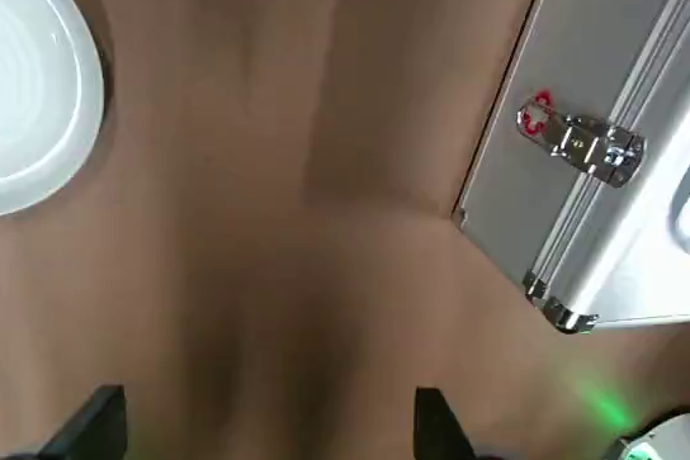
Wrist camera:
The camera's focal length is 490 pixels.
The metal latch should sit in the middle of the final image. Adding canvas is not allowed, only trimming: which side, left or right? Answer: Left
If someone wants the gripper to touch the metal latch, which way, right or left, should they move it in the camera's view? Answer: Right
